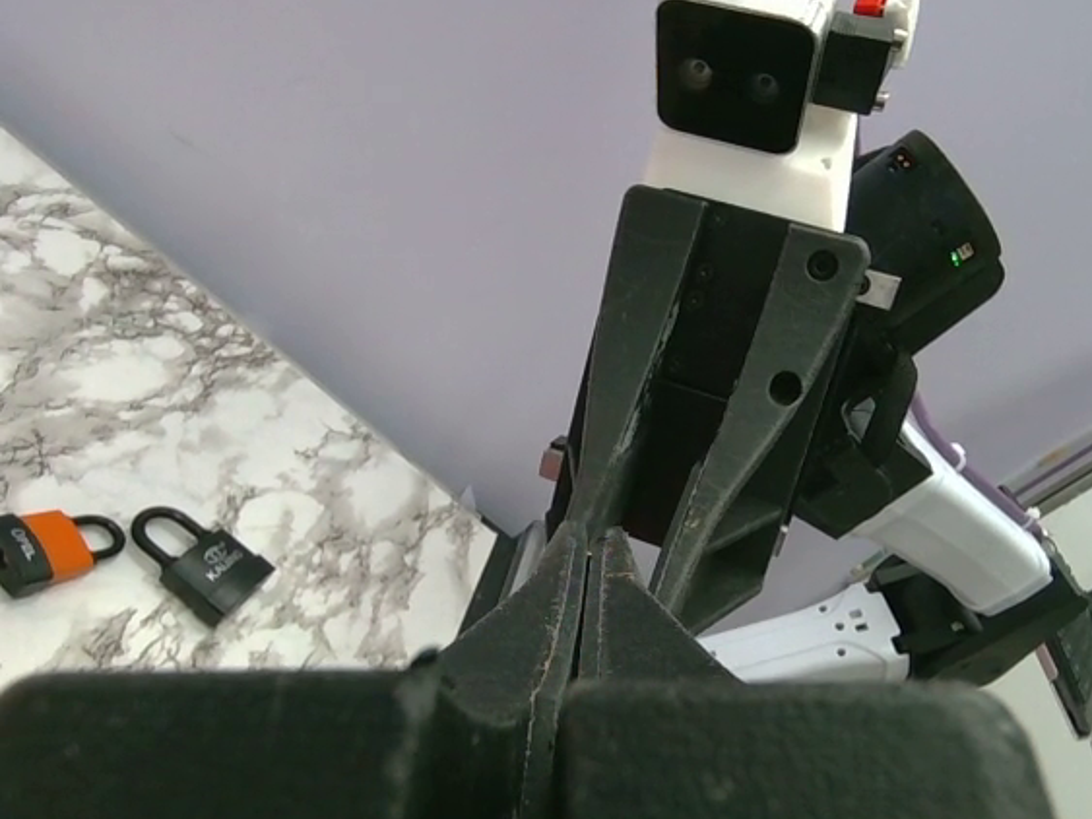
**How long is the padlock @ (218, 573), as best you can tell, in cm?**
about 9.0 cm

